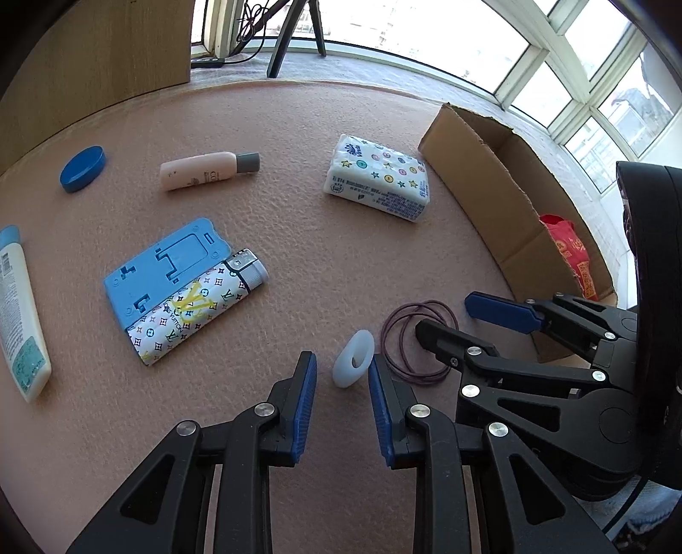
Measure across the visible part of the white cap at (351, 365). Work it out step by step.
Real size ≈ 2.9 cm
Edges: (336, 386), (373, 336)
Size in pixels = √((373 − 336)² + (386 − 336)²) = 62 px
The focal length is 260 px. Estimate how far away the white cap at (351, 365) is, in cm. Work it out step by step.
Distance = focal length × real size / size in pixels = 260 × 2.9 / 62 = 12.2 cm
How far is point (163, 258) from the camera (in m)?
0.123
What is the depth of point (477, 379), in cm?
9.6
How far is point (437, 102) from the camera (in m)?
0.371
